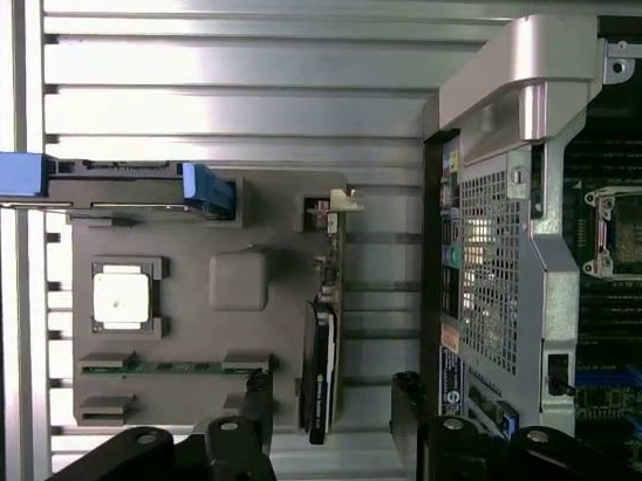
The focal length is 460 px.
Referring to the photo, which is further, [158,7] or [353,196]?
[158,7]

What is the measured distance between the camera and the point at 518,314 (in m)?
0.239

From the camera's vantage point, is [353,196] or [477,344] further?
[477,344]

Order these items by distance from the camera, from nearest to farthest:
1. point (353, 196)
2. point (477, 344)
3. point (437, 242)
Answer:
1. point (353, 196)
2. point (477, 344)
3. point (437, 242)

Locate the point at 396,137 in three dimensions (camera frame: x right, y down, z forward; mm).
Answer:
(62, -84, 381)

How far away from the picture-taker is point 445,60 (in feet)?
1.245

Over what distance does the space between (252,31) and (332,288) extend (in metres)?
0.222

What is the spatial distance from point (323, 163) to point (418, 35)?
13.0cm

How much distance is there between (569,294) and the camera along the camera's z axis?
0.215 meters

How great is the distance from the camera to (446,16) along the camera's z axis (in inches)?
14.91

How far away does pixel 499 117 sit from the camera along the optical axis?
0.298 metres

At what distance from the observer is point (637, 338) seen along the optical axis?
37.2 cm

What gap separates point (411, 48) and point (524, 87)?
17.8 centimetres

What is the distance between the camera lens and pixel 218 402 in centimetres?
37.0

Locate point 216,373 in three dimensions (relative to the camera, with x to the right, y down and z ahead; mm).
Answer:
(-80, 102, 348)

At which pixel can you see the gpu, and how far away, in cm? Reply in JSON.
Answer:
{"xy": [323, 354], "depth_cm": 29.9}

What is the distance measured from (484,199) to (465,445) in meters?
0.213

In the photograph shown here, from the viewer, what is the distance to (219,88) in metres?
0.374
